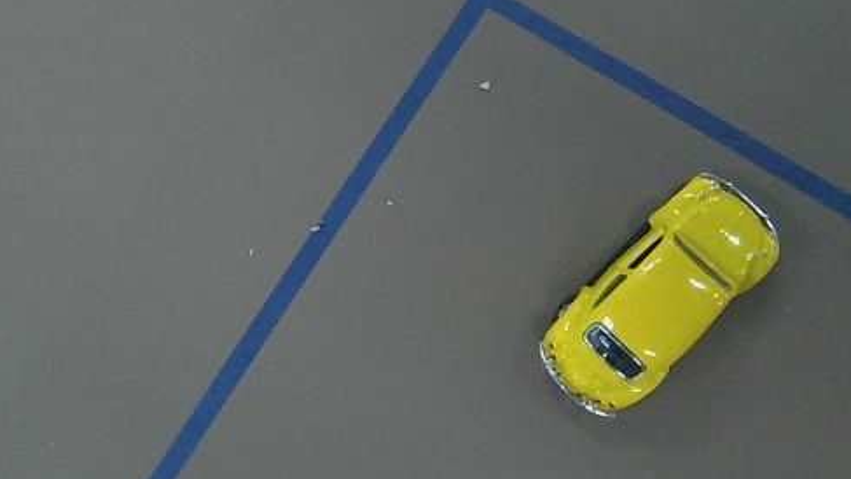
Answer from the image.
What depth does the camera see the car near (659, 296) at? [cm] Roughly 31.6 centimetres.
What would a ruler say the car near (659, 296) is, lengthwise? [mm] Roughly 108 millimetres at its longest.
